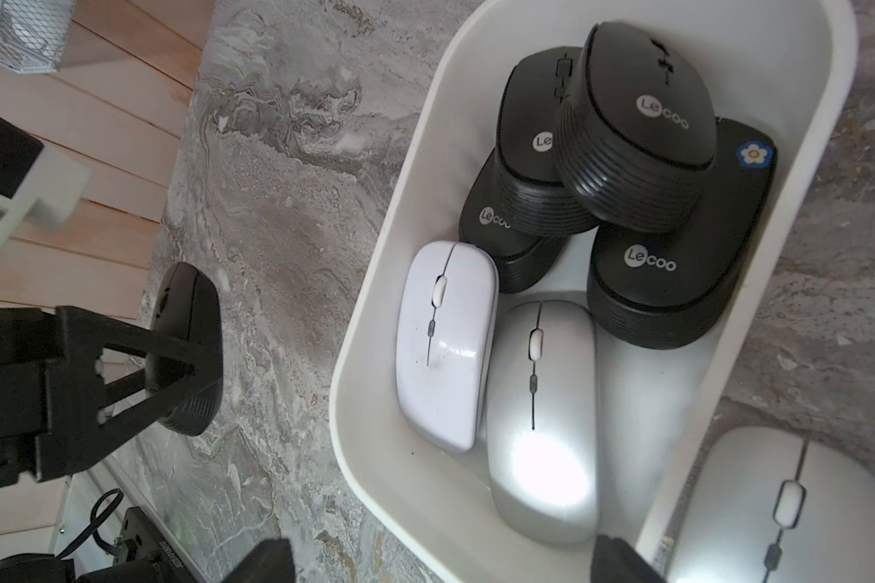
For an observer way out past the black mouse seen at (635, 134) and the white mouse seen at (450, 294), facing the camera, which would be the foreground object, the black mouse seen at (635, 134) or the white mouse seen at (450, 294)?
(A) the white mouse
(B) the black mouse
(A)

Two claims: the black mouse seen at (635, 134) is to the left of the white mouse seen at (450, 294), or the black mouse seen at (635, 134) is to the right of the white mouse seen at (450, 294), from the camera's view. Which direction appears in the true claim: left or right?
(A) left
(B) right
(B)

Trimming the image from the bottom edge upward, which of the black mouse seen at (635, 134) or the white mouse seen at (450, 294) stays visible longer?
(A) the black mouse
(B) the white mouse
(A)

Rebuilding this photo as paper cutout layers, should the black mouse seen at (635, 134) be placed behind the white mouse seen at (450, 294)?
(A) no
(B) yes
(A)

